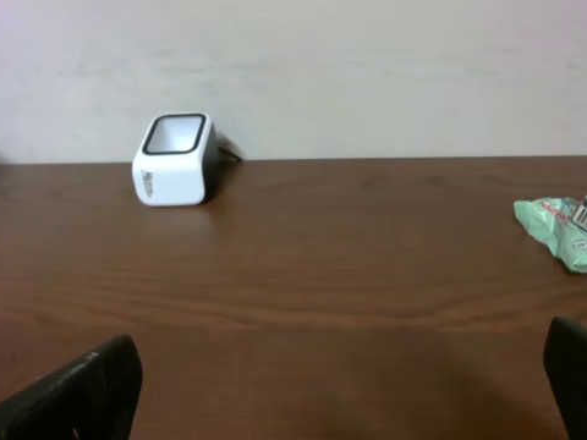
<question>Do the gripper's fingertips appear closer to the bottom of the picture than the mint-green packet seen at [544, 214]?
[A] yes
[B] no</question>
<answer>[A]</answer>
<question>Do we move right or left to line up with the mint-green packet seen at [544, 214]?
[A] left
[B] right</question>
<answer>[B]</answer>
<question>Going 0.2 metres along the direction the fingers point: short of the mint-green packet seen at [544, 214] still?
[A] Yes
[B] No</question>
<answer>[A]</answer>
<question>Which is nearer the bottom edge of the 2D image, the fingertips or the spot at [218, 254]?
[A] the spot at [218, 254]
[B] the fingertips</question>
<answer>[B]</answer>
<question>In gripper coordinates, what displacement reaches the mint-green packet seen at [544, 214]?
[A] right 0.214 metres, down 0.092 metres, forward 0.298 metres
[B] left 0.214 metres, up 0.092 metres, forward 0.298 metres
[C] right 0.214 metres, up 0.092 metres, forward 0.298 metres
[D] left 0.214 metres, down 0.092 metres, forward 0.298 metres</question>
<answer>[A]</answer>
